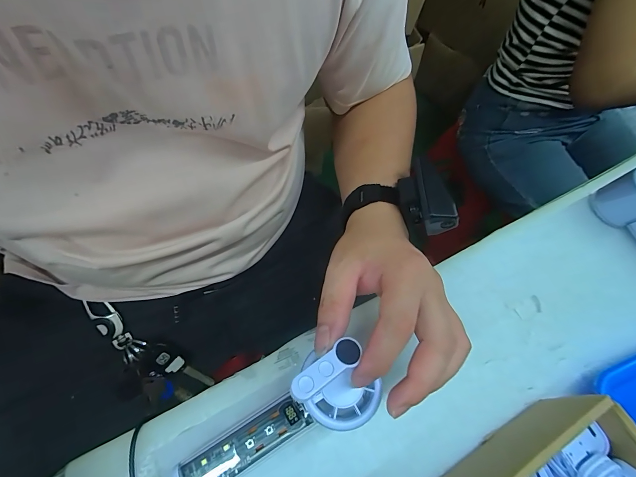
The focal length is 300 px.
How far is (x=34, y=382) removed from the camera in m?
0.30

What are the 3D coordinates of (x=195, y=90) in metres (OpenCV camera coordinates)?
(-0.082, -0.099, 0.202)

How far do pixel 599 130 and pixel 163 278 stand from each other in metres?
1.04

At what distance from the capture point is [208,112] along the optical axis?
216mm

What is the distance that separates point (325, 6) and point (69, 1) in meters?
0.14

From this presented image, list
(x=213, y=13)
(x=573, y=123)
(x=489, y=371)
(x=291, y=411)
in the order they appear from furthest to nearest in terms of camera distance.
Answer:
(x=573, y=123), (x=489, y=371), (x=291, y=411), (x=213, y=13)

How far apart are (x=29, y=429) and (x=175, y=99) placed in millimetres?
333

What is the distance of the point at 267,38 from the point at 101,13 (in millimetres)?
90

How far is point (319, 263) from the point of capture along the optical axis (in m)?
0.41

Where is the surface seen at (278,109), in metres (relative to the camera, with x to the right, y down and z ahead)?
(-0.030, -0.100, 0.236)

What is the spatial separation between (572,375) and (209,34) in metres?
0.41

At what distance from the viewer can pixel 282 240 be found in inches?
14.81

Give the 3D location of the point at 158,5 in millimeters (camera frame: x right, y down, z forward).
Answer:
(-87, -127, 165)

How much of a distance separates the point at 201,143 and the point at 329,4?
0.452ft

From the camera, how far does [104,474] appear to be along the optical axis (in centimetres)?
22.4

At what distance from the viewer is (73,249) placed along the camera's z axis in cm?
24.3

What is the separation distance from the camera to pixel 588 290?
0.33 m

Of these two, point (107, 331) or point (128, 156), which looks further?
point (107, 331)

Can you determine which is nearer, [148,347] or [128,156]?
[128,156]

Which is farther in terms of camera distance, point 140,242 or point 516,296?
point 516,296

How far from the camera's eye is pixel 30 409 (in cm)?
29.0

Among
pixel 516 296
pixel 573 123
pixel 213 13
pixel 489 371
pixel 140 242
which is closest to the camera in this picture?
pixel 213 13

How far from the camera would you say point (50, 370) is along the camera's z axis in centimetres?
30.4
